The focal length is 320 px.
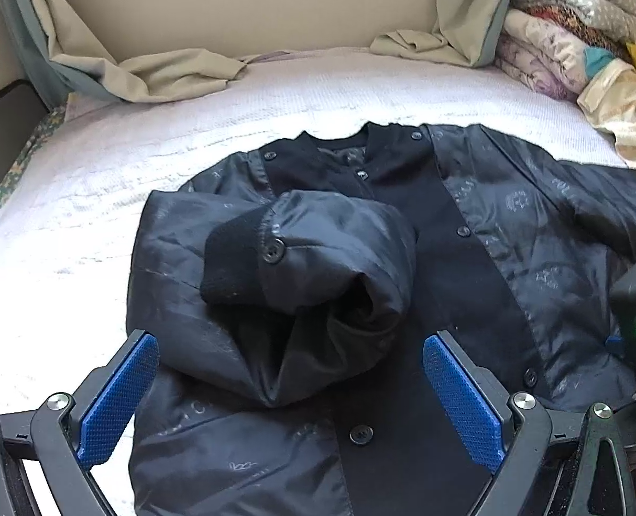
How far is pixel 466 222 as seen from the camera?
0.298m

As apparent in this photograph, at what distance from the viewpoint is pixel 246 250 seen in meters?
0.199

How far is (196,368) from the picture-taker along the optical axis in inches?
7.73

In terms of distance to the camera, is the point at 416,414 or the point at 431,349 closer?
the point at 431,349

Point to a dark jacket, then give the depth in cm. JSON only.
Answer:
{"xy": [498, 222], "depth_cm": 28.4}

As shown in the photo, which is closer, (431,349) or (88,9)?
(431,349)

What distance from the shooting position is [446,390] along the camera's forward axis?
0.315ft

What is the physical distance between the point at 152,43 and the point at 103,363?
0.856 metres

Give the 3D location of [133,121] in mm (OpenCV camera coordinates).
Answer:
(-399, -297, 571)

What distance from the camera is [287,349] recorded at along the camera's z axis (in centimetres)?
18.9

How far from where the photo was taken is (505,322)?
220mm

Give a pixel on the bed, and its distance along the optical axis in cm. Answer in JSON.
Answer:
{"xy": [53, 211], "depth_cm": 41.0}

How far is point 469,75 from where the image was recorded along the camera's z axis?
594 mm

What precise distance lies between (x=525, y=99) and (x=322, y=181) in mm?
530

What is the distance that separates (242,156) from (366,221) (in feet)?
0.773

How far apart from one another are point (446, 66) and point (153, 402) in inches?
33.17

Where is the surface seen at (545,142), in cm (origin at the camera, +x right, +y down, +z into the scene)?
(37.2, -17.6, 39.7)

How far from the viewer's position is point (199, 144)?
47.3 centimetres

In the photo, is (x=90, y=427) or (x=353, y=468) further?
(x=353, y=468)
